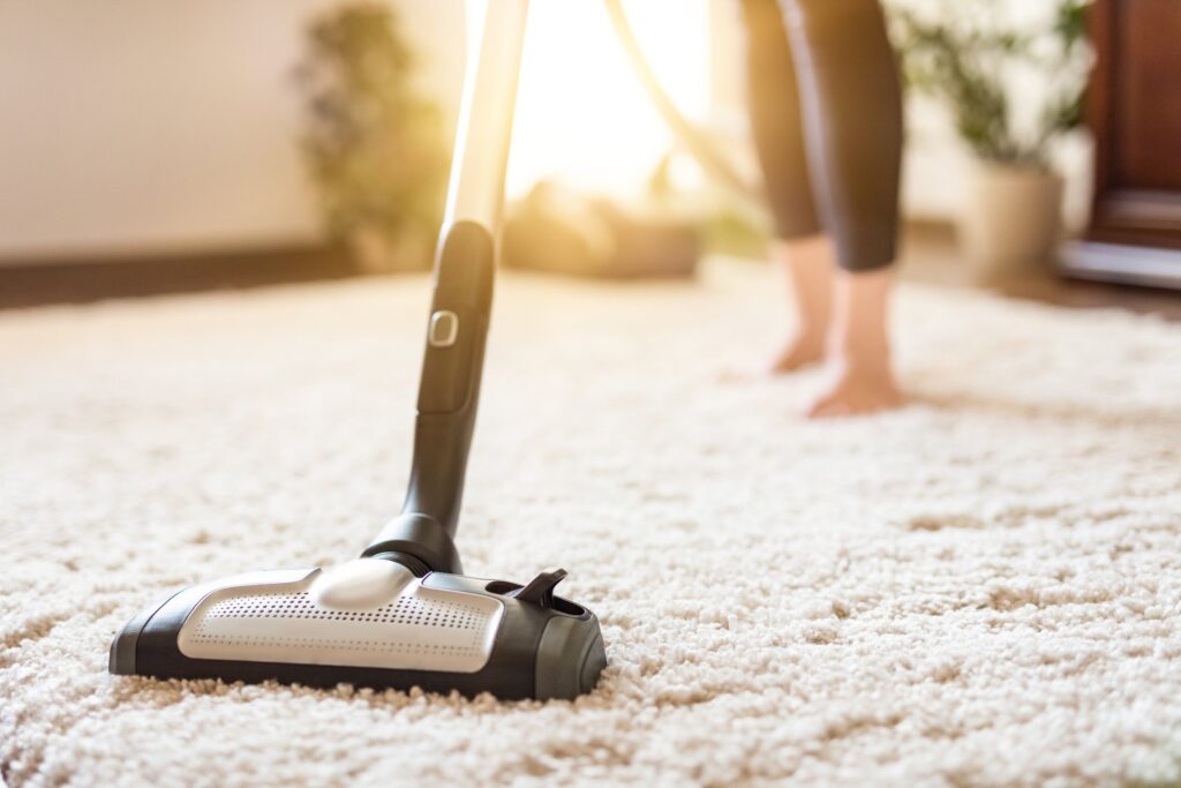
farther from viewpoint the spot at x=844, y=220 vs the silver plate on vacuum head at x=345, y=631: The spot at x=844, y=220
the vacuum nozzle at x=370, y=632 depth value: 40.1 inches
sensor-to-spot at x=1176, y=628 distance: 42.5 inches
